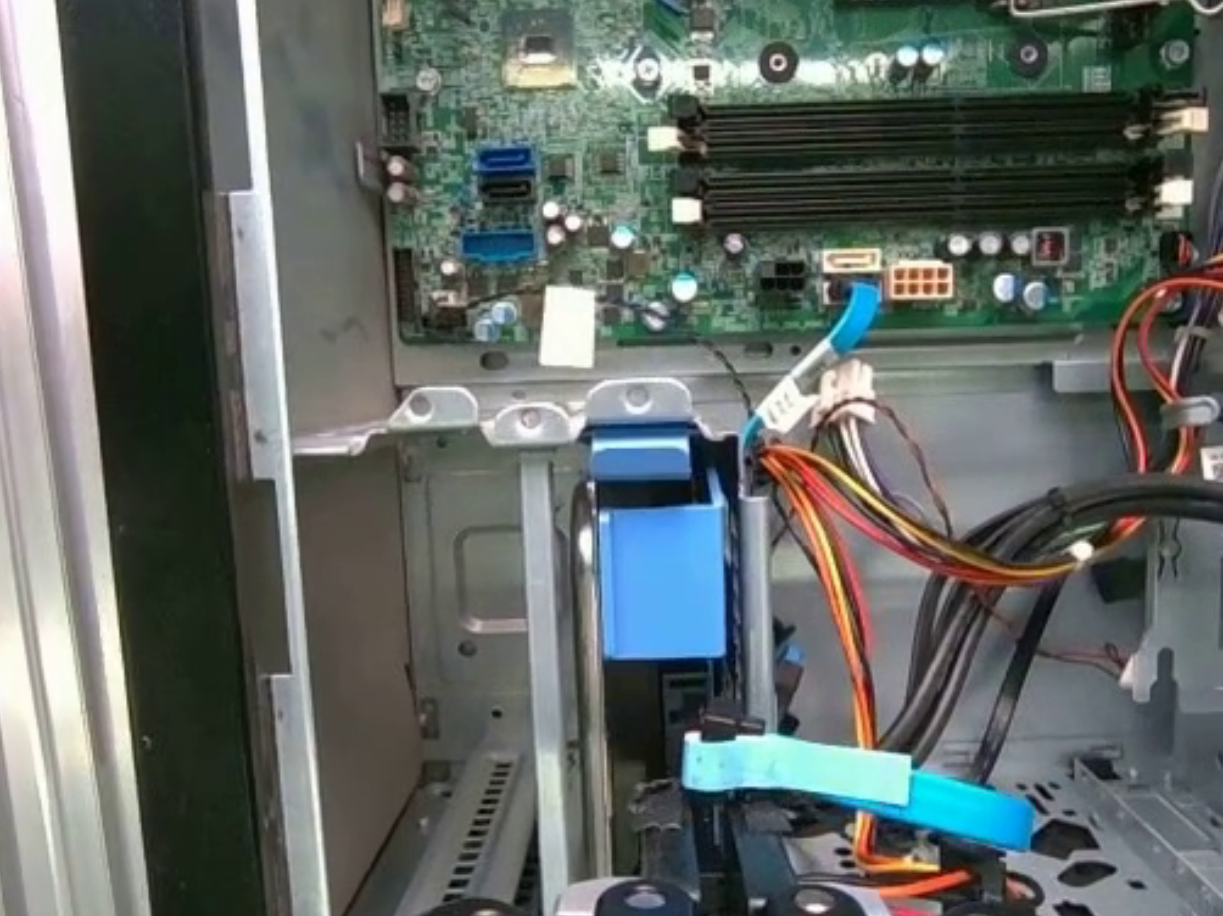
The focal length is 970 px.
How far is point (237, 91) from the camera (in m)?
0.15
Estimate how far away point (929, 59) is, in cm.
29.4
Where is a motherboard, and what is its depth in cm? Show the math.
Pixel: (707, 103)
Endpoints: (381, 113), (1194, 113)
Size in pixels = 1194 - 381 = 813 px
Physical size: about 24.3 cm
Distance = focal length * physical size / size in pixels = 970 * 24.3 / 813 = 29.0 cm
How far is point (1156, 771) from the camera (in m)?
0.33
